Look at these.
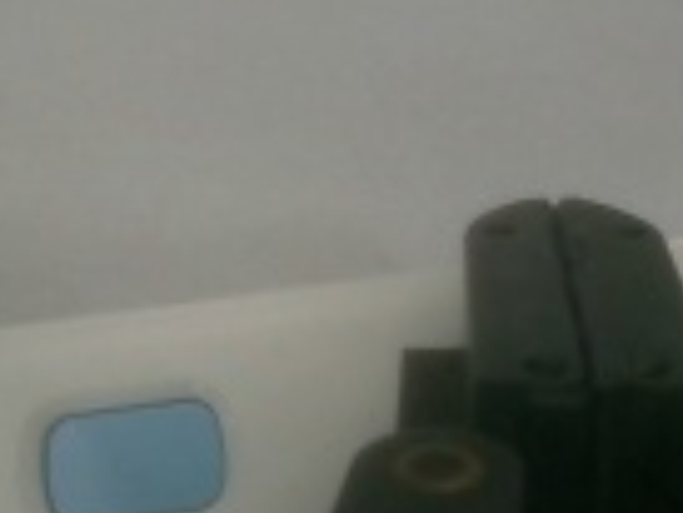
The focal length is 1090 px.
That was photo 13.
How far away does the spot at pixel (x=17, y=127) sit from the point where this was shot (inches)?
5.9 inches
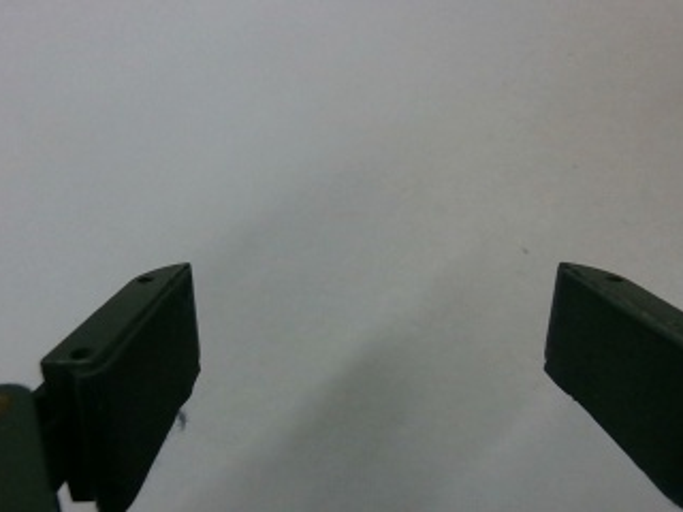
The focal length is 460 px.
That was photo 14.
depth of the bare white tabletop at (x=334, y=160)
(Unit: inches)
7.6 inches
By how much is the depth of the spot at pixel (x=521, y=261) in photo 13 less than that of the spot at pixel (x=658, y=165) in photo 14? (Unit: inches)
3.3 inches
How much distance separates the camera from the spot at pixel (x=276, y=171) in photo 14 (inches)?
7.6 inches
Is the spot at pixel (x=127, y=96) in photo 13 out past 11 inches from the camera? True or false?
false
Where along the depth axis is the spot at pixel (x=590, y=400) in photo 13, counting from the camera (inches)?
2.9 inches
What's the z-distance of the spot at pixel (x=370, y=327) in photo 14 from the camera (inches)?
6.2 inches
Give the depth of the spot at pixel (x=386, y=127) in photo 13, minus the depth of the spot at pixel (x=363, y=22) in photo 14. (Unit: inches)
-3.2 inches
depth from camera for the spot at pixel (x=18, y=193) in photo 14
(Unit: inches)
8.0 inches
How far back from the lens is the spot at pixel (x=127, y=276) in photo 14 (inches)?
7.0 inches
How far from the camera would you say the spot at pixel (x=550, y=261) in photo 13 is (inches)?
3.6 inches
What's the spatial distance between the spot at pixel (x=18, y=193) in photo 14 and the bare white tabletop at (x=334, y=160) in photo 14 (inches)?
5.6 inches
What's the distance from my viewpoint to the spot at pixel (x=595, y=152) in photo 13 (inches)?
5.7 inches
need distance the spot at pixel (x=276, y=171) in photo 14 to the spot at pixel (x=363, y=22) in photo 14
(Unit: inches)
3.8 inches
